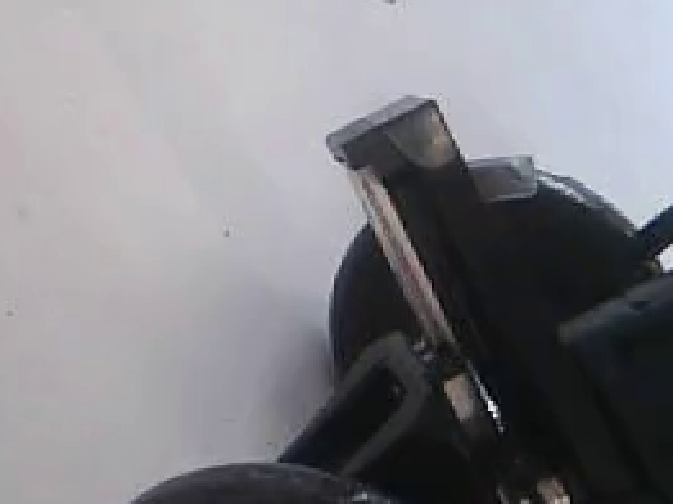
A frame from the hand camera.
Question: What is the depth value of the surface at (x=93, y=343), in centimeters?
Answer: About 32.1 centimeters.

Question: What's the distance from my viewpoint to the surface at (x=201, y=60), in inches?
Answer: About 14.9 inches.

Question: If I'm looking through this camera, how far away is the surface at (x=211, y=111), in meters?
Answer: About 0.375 meters.

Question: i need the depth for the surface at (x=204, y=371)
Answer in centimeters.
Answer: About 34.3 centimeters.

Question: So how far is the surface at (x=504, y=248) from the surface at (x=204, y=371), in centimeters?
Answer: About 15.5 centimeters.

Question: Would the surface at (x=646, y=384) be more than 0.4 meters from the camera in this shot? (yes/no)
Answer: No.

